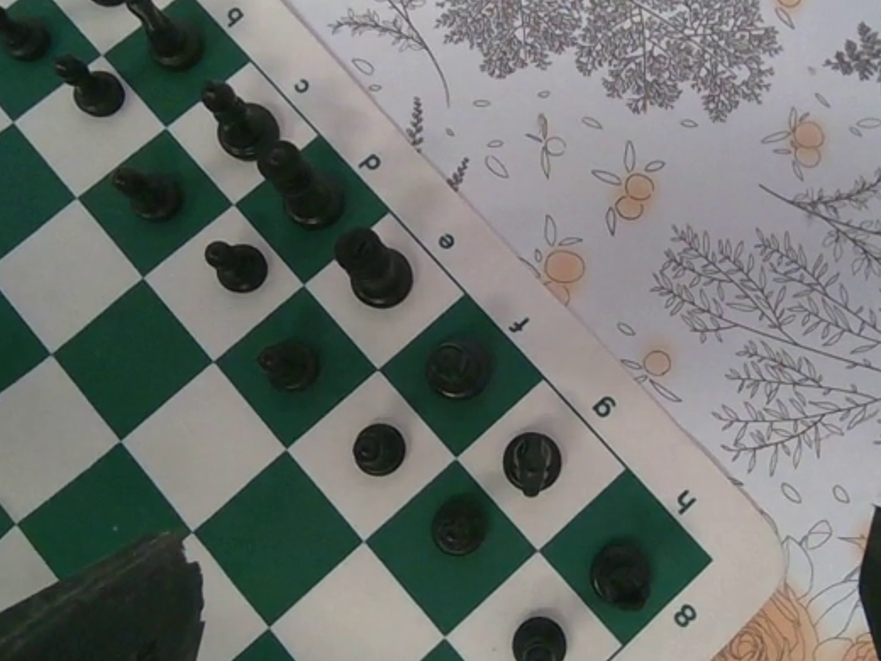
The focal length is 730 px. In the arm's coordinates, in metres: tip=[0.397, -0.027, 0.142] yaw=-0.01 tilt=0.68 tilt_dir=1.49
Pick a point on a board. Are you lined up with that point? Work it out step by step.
Board: at (51, 417)
Where the gripper would land if it went straight down: (532, 524)
Offset right in the image ~ -0.150 m
Offset up in the image ~ 0.032 m
Image right, in the arm's axes = (cos(yaw), sin(yaw)) = (cos(-0.01), sin(-0.01)) = (1.000, -0.010)
Image up, in the arm's axes = (-sin(yaw), cos(yaw)) = (0.010, 1.000)
Move = offset right * image right + offset up * image up = -0.150 * (1.000, -0.010) + 0.032 * (0.010, 1.000) = (-0.150, 0.034) m
Target = tip + move = (0.397, -0.027) + (-0.150, 0.034) = (0.247, 0.007) m
Length of the move = sqrt((-0.150)**2 + 0.034**2) = 0.154 m
Lined up (within 0.02 m)? 0.154 >= 0.02, so no
